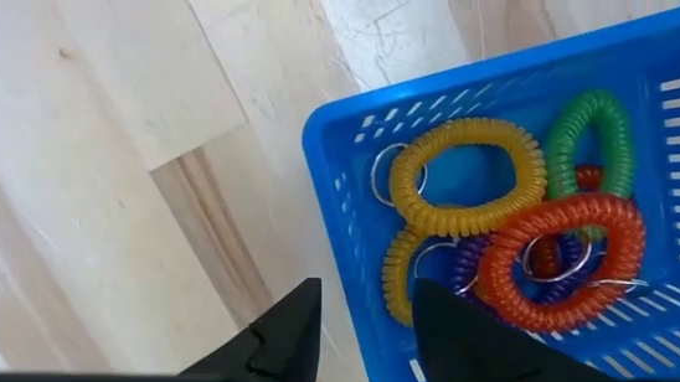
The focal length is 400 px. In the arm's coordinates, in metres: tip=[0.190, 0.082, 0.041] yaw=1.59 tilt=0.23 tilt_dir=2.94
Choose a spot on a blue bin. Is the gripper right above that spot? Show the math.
Blue bin: pixel (669, 88)
Spot straight below the gripper: (368, 293)
Gap right in the picture ≈ 0.120 m
Gap up in the picture ≈ 0.065 m
Picture right, in the arm's axes = (cos(yaw), sin(yaw)) = (cos(1.59), sin(1.59)) = (-0.019, 1.000)
Picture up, in the arm's axes = (-sin(yaw), cos(yaw)) = (-1.000, -0.019)
Move = gap right · picture right + gap up · picture up = 0.120 · (-0.019, 1.000) + 0.065 · (-1.000, -0.019) = (-0.067, 0.119) m
New position = tip + move = (0.190, 0.082) + (-0.067, 0.119) = (0.123, 0.201) m
Length of the move = √((-0.067)² + 0.119²) = 0.137 m
Lined up (within 0.02 m)? 0.137 ≥ 0.02, so no
